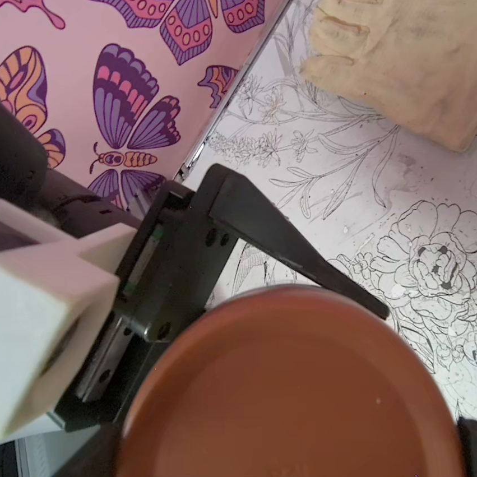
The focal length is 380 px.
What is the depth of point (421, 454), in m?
0.083
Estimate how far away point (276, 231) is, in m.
0.148
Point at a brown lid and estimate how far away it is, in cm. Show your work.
Position in the image: (292, 455)
Edge pixels: (125, 429), (455, 429)
Span in pixels = 455 - 125 = 330 px
True span: about 7.4 cm
Depth = focal length * true span / span in pixels = 380 * 7.4 / 330 = 8.5 cm
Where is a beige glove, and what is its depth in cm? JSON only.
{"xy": [422, 39], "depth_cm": 36.5}
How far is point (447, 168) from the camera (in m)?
0.340
